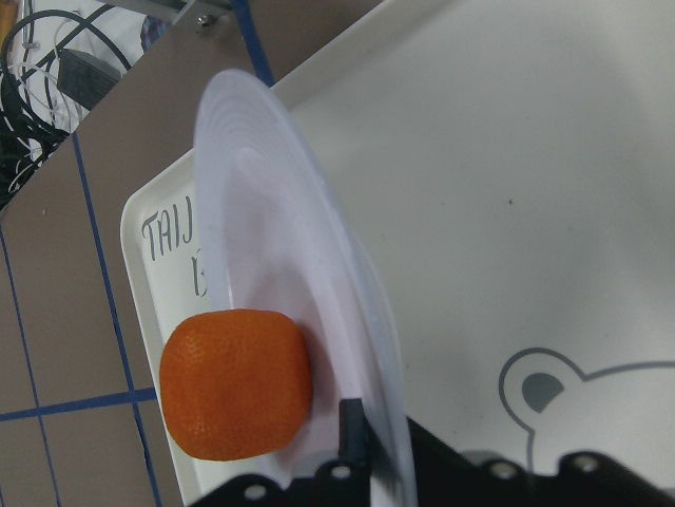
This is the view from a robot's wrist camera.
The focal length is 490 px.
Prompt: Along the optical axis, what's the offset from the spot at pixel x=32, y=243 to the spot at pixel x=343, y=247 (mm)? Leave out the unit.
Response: -348

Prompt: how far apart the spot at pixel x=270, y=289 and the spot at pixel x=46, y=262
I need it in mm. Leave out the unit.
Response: 374

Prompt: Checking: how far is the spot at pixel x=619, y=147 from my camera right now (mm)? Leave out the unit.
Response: 165

